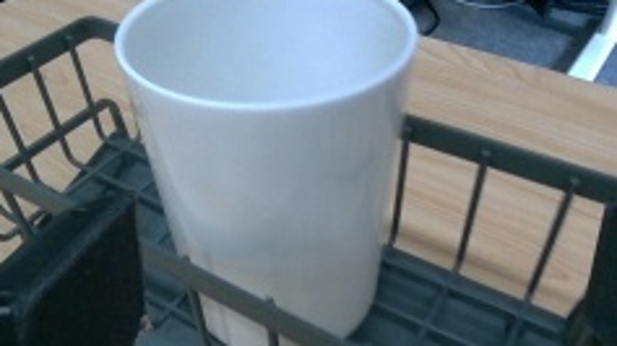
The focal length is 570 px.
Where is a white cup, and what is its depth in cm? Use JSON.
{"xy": [266, 50], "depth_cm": 17.5}
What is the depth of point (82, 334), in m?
0.073
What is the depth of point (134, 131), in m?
0.362
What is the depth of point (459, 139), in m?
0.183
